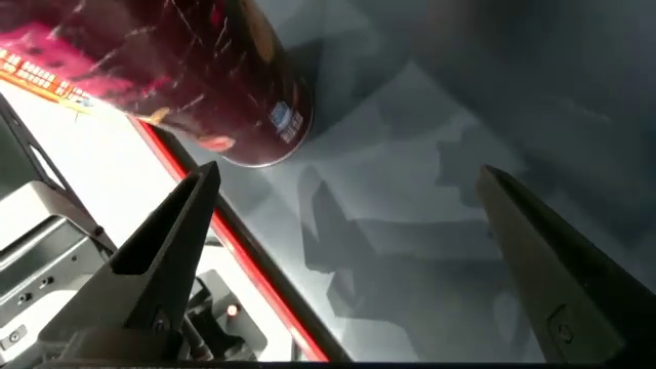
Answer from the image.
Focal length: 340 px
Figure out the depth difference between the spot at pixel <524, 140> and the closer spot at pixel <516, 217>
roughly 88 millimetres
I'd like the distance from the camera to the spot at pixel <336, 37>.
roughly 216 millimetres
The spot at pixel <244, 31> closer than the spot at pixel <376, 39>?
yes
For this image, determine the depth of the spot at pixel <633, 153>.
roughly 177 millimetres
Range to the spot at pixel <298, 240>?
roughly 198 millimetres
